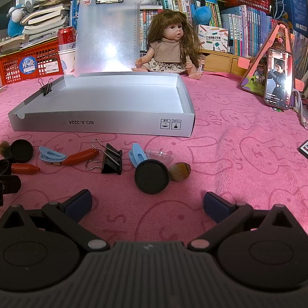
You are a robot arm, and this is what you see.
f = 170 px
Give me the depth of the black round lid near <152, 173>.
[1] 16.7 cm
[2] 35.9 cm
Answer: [1] 16.7 cm
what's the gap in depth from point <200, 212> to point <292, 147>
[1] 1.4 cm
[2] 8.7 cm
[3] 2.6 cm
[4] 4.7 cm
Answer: [2] 8.7 cm
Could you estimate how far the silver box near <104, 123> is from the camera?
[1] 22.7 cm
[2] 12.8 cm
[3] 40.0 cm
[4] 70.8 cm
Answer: [1] 22.7 cm
